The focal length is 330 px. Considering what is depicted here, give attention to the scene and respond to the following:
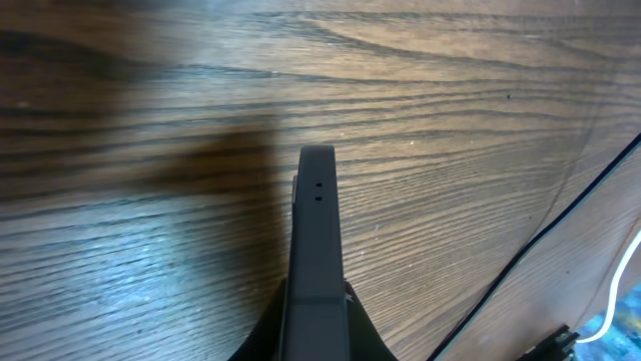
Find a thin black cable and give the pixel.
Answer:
(530, 246)

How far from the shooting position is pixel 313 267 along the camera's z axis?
0.069m

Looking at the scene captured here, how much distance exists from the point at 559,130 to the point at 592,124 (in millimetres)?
42

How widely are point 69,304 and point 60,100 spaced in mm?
60

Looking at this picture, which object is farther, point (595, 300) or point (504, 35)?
point (595, 300)

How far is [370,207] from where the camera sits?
14.0 centimetres

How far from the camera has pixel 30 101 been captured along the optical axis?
0.070 m

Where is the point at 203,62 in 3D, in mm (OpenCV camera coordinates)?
(-30, -31, 84)

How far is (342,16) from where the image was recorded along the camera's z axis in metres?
0.096

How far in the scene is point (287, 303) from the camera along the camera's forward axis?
63mm

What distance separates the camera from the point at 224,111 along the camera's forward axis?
0.301ft

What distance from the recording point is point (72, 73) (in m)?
0.071

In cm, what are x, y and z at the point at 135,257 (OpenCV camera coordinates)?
(-5.6, 2.3, 9.8)

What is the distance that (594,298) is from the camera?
19.12 inches

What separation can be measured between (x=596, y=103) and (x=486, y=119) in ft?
0.363

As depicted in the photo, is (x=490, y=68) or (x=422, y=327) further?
(x=422, y=327)

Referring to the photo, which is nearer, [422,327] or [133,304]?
[133,304]

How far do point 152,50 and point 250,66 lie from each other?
2.4cm
